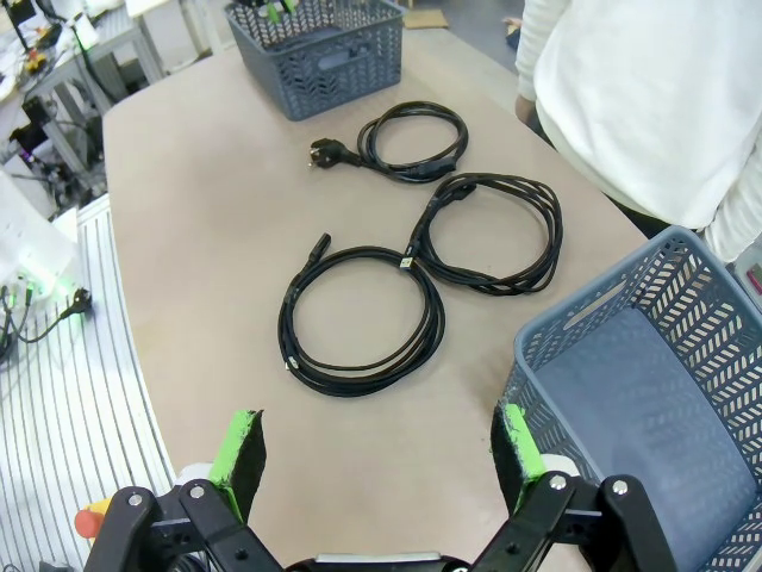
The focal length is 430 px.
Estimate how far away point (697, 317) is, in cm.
33.9
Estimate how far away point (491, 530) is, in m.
0.329
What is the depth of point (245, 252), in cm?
49.6
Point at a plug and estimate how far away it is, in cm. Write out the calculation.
Position in the image: (326, 151)
Opposite edges: (310, 154), (351, 151)
Size in pixels = √((351 - 310)² + (154 - 151)²) = 41 px
Real size ≈ 5.5 cm
Depth = focal length × real size / size in pixels = 430 × 5.5 / 41 = 57.7 cm
